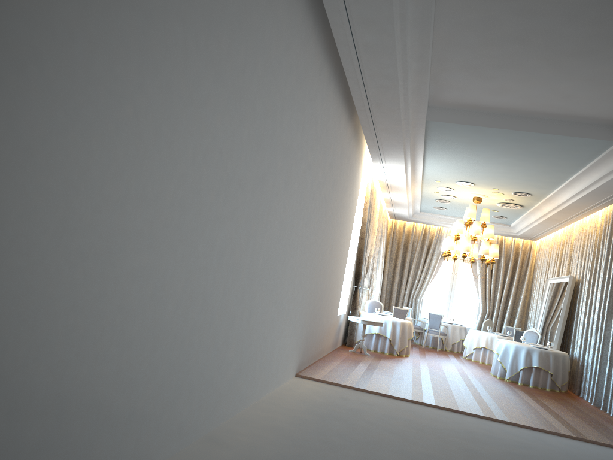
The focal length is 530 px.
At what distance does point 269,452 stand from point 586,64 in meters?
5.72

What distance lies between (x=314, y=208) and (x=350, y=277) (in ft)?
18.5

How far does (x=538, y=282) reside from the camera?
16869 mm

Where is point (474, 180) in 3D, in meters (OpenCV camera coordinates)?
(3.86, -1.14, 12.21)

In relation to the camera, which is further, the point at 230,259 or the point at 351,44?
the point at 351,44

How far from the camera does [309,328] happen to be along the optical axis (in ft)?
27.5

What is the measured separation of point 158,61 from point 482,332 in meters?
13.8

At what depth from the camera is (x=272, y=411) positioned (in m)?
5.62

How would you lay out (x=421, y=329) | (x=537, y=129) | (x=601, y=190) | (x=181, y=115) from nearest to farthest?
(x=181, y=115)
(x=537, y=129)
(x=601, y=190)
(x=421, y=329)

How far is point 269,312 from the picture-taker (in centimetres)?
585

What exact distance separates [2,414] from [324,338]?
8.09 meters

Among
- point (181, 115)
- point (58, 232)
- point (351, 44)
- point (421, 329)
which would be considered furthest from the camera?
point (421, 329)

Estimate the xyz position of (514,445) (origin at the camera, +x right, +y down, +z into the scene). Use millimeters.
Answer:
(2389, 2472, 6098)

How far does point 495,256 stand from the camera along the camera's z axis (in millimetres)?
13260

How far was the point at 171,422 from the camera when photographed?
3.76 m

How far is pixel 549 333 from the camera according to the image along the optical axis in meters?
13.4

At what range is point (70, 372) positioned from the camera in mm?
2527

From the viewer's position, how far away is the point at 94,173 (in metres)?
2.46

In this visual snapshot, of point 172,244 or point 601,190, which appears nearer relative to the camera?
point 172,244

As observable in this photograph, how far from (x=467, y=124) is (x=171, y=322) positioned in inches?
261

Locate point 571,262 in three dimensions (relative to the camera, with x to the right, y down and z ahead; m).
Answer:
(6.84, 0.84, 13.67)

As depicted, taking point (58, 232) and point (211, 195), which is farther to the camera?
point (211, 195)

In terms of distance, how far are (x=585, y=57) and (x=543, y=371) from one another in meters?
7.54
